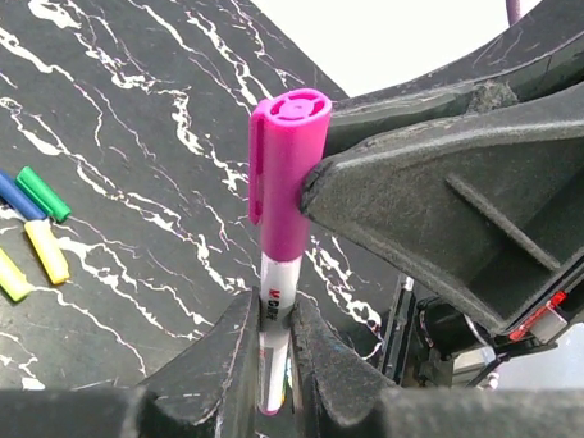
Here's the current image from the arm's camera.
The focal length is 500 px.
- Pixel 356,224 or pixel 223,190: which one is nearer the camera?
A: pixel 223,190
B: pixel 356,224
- B
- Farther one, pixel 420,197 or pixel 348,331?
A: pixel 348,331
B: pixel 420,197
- A
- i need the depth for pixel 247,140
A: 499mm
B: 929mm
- A
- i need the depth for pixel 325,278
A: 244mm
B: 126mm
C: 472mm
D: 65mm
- C
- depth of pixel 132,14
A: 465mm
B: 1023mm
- A
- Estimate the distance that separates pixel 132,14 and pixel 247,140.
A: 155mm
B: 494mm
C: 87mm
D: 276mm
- A
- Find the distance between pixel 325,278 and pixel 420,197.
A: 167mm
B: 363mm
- B
